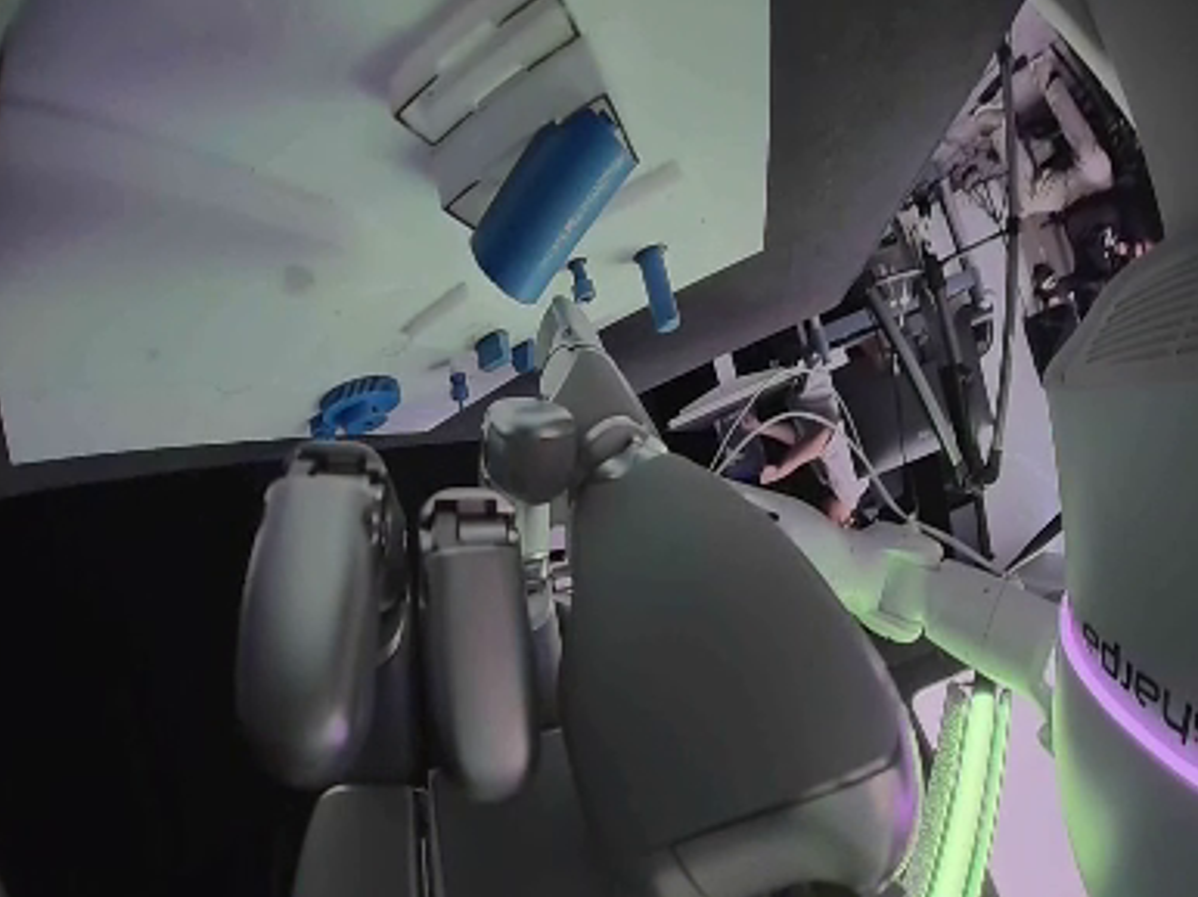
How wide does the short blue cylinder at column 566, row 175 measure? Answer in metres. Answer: 0.030 m
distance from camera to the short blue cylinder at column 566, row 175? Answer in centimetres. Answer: 12.0 cm
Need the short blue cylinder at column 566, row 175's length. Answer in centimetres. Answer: 5.8 cm
